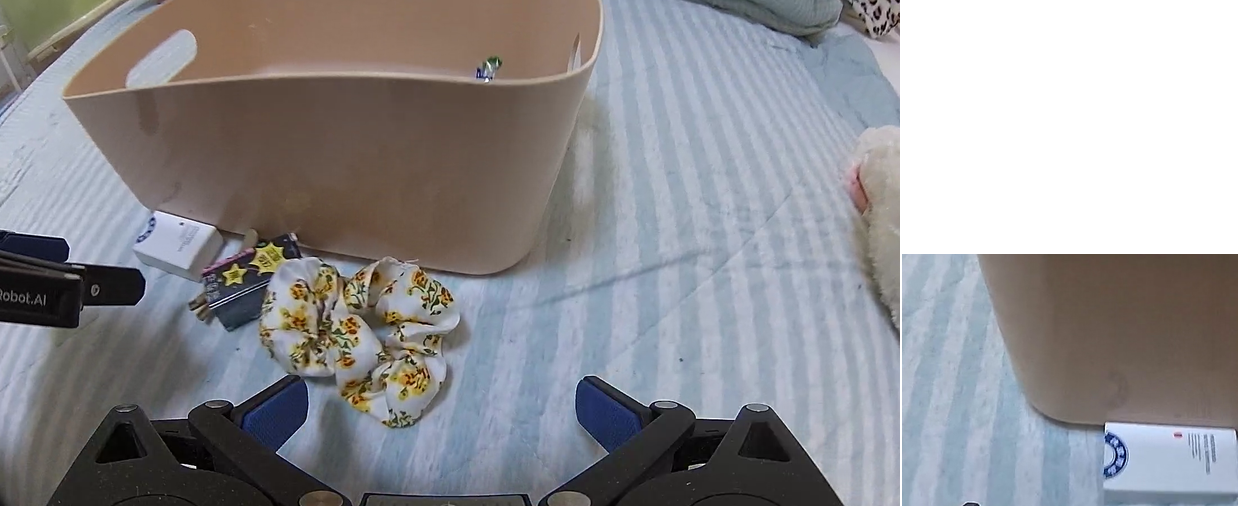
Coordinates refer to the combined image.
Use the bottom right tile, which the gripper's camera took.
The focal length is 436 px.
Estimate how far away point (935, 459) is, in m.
0.190
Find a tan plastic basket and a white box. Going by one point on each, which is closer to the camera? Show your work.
Tan plastic basket: pixel (1225, 330), depth ~ 13.2 cm
White box: pixel (1170, 464), depth ~ 18.1 cm
Depths: 13.2 < 18.1
Closer to the camera: tan plastic basket
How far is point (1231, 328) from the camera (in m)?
0.130
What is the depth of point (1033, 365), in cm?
16.3
